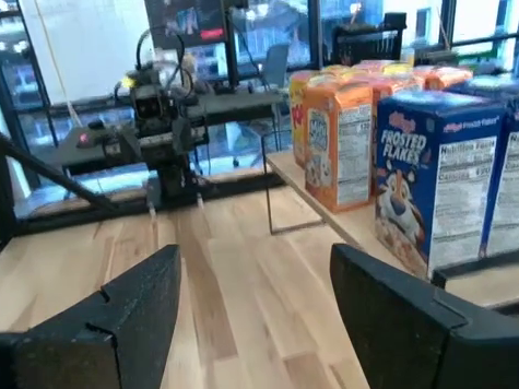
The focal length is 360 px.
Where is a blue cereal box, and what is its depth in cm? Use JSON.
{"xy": [439, 126], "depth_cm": 20.7}
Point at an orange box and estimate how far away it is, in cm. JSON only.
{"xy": [337, 103], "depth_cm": 32.0}
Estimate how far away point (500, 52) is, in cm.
374.2
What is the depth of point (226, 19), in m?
1.11
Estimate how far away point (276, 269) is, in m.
0.54
